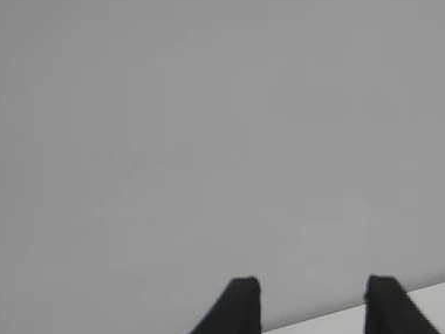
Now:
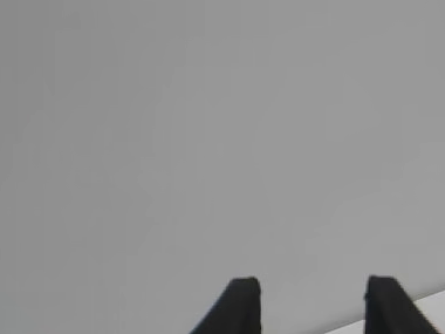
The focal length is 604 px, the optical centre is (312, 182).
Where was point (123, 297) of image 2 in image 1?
[263, 192]
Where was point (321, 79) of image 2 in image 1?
out of view
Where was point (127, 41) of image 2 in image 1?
out of view
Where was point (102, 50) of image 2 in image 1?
out of view
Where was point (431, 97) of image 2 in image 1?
out of view
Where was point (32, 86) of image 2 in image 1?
out of view
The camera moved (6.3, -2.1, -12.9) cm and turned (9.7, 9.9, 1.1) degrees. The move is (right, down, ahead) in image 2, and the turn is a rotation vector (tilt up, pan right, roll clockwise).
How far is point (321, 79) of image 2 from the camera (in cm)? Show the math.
Same point in image 1: out of view, so can't triangulate
Depth by eye ≈ 53.1 cm
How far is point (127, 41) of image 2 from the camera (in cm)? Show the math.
Same point in image 1: out of view, so can't triangulate
Depth by eye ≈ 46.3 cm
